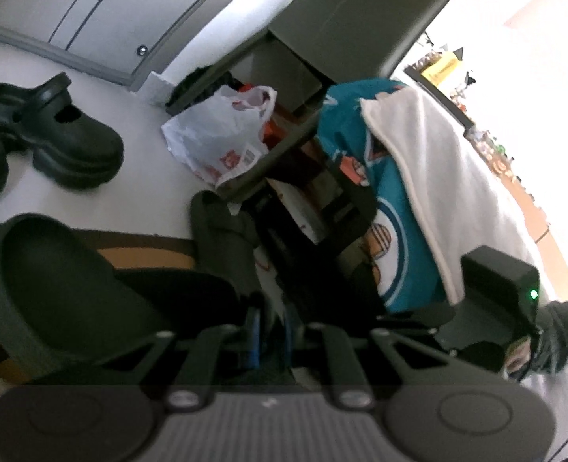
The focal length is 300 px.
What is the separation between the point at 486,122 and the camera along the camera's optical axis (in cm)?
158.7

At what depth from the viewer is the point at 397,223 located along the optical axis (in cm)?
39.9

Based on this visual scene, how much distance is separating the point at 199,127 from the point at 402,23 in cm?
50.4

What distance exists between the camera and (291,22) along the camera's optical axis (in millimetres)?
630

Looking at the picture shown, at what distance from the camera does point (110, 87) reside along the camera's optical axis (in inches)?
22.97

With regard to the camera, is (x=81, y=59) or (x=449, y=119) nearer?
(x=449, y=119)

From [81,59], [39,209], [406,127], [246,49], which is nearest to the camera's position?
[39,209]

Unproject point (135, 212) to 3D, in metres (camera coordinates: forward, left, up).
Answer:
(0.406, 0.226, 0.029)

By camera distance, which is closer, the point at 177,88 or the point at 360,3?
the point at 360,3

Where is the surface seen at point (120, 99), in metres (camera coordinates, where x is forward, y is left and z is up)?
(0.592, 0.400, 0.333)

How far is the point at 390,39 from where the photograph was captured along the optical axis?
1.590 feet

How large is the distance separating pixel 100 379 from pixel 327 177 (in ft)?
3.714

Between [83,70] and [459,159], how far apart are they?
81.4cm

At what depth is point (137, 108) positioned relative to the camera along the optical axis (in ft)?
2.068

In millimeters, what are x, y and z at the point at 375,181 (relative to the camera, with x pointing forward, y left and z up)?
(431, -142, 76)

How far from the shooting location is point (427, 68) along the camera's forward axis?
3.234 feet

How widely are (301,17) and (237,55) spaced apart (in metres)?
0.217

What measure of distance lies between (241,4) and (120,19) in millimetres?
318

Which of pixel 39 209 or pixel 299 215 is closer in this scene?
pixel 39 209

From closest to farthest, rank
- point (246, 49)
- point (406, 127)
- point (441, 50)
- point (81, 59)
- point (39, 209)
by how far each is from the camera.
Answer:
1. point (39, 209)
2. point (406, 127)
3. point (81, 59)
4. point (246, 49)
5. point (441, 50)

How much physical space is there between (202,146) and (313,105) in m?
0.641

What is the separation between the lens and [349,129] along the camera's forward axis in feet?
1.527

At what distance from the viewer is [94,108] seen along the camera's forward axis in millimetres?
476
